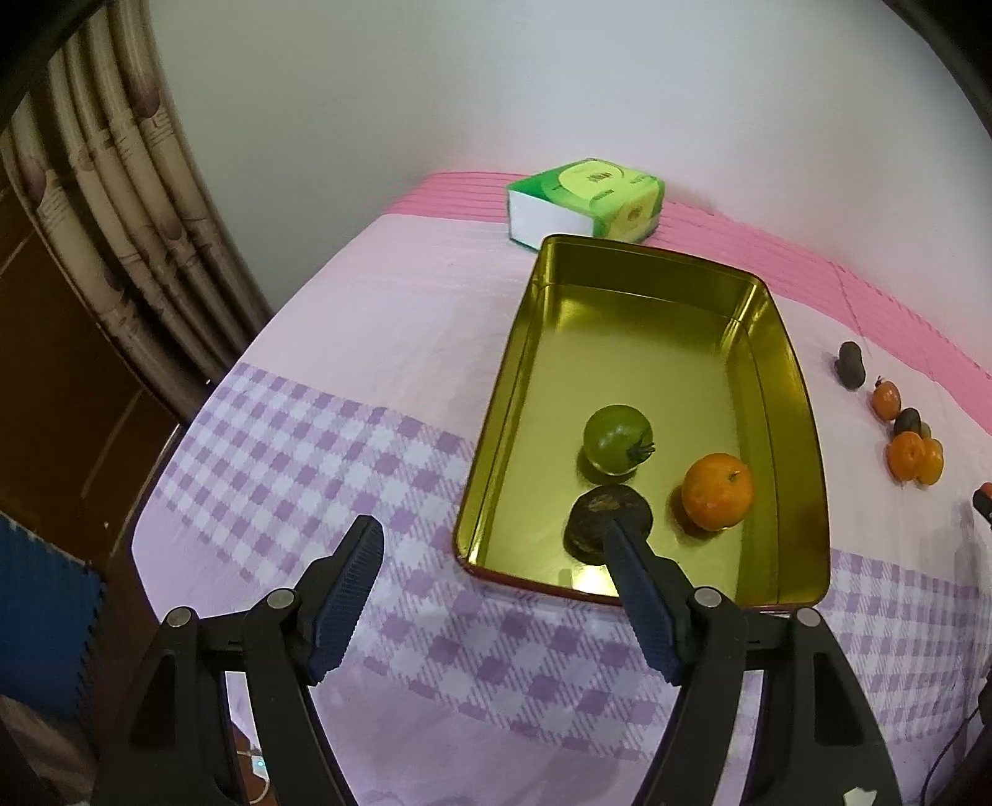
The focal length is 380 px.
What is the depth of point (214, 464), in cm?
22.9
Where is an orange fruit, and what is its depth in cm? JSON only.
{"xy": [718, 488], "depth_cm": 16.2}
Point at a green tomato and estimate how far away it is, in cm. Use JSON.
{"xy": [618, 440], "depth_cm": 18.2}
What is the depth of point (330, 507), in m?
0.205
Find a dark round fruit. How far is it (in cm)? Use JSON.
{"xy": [611, 502], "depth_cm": 17.1}
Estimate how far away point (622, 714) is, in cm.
13.5
